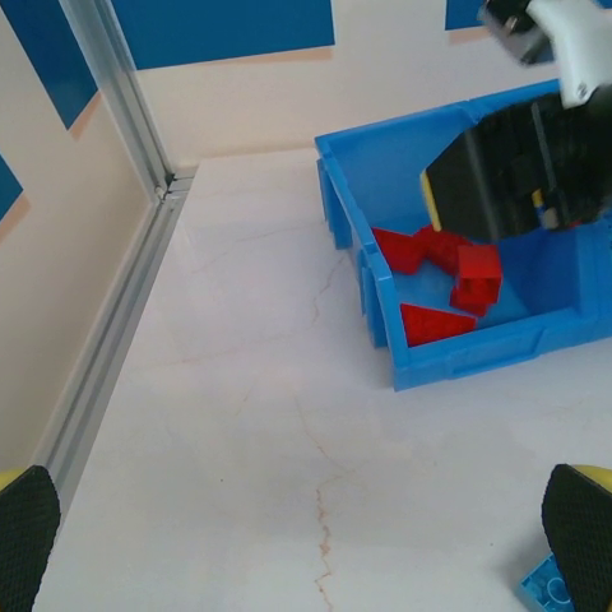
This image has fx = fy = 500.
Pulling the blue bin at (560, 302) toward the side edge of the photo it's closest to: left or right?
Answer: Right
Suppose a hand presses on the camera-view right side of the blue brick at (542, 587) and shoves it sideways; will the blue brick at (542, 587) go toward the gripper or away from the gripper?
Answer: Toward the gripper
